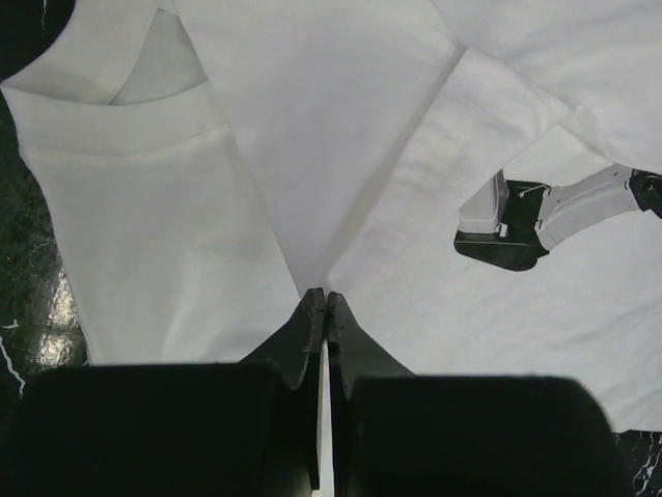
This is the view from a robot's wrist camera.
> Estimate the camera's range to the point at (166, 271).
21.2 centimetres
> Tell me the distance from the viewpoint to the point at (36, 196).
18.8 centimetres
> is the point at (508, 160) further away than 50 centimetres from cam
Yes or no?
no
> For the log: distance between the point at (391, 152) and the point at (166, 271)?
14.1 centimetres
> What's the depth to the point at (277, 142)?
21.7 centimetres
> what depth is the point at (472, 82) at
24.1 centimetres
